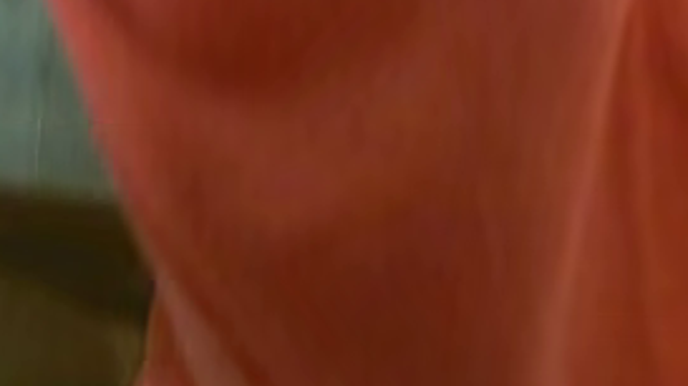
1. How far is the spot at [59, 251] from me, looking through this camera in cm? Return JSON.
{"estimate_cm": 11.8}
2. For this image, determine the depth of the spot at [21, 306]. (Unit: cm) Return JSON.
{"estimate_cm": 11.8}
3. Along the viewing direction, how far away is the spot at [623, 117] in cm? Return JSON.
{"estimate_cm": 12.1}
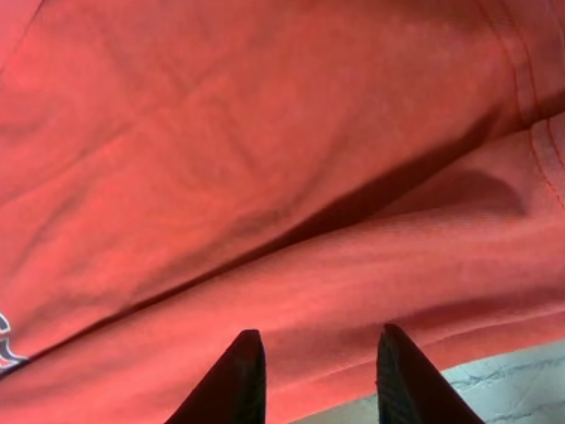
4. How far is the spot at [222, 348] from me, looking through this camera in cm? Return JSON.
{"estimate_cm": 24.3}
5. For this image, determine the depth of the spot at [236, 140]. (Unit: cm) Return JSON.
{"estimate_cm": 21.2}
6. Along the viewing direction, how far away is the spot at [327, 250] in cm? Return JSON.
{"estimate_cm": 20.0}
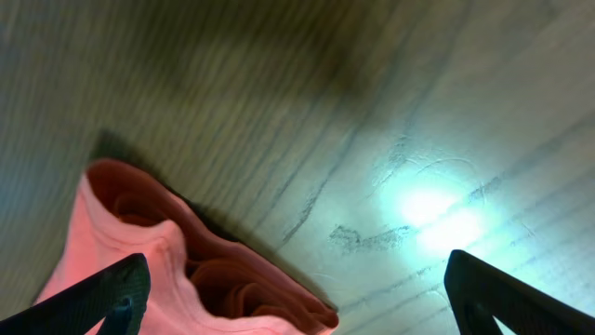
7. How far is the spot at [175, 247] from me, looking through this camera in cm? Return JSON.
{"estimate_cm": 15.1}
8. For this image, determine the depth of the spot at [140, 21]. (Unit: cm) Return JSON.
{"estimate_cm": 13.0}
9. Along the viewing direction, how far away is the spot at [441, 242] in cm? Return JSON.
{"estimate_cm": 15.4}
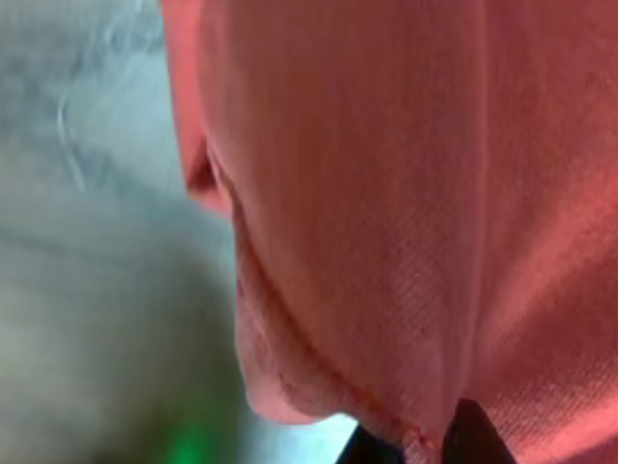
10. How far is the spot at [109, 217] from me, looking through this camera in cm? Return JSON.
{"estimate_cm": 20.4}
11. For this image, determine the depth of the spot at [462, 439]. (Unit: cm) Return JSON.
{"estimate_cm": 7.9}
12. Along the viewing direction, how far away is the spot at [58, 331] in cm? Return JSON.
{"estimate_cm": 22.6}
